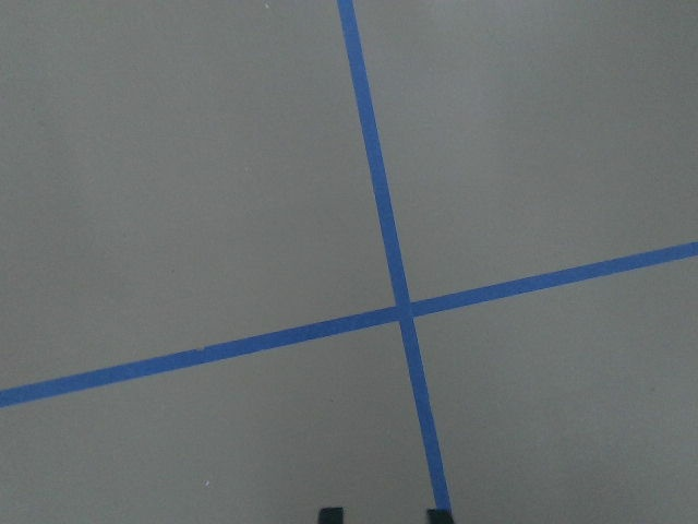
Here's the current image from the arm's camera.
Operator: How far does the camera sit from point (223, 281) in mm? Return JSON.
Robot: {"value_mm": 341}
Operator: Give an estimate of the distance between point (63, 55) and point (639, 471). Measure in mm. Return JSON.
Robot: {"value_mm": 501}
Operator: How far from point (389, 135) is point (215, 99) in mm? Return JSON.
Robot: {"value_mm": 122}
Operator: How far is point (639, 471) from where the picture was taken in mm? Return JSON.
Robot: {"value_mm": 377}
